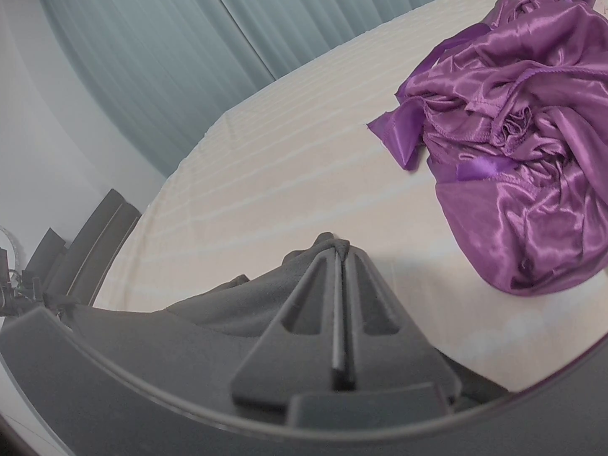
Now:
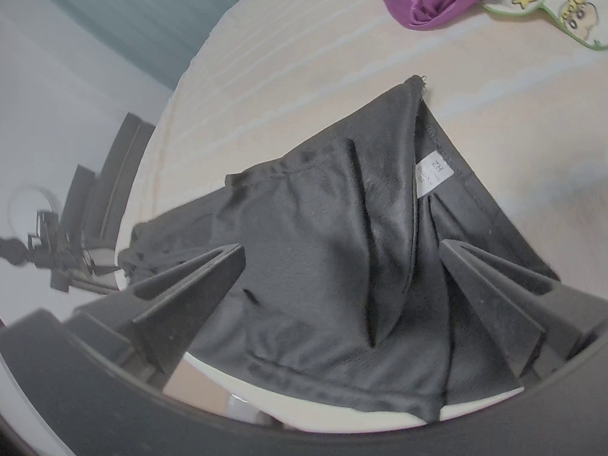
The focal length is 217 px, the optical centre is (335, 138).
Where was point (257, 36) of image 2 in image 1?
[249, 181]
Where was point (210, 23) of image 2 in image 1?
[210, 118]
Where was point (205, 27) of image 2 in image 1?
[205, 121]
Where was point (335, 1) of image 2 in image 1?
[356, 171]
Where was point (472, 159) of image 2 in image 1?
out of view
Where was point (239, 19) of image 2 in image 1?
[235, 133]
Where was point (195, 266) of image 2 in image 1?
on the gripper
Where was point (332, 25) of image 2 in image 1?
[357, 225]
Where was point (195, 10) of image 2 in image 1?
[196, 102]
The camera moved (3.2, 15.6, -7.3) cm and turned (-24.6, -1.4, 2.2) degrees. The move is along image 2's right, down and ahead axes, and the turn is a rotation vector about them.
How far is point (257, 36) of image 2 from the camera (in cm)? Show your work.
In image 1: (249, 181)
Lens distortion: too large to triangulate
Depth by eye ≈ 46.3 cm
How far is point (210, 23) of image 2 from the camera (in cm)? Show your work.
In image 1: (210, 118)
Lens distortion: too large to triangulate
Depth by eye ≈ 148.6 cm
